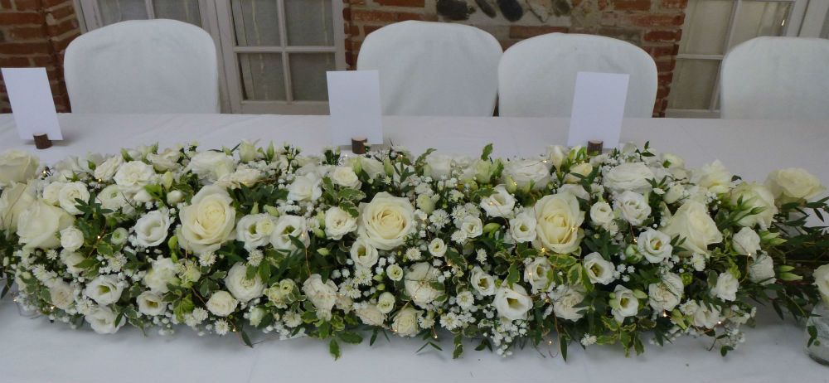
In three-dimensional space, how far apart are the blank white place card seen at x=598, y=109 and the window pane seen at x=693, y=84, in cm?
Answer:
Roughly 157.8 cm.
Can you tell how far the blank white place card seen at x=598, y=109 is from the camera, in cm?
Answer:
Roughly 158.3 cm.
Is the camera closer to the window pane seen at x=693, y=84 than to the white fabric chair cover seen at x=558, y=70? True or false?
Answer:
False.
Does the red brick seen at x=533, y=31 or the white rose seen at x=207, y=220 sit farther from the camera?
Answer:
The red brick.
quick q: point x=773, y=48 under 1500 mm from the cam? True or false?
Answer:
False.
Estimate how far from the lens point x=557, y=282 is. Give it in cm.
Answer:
Roughly 108.3 cm.
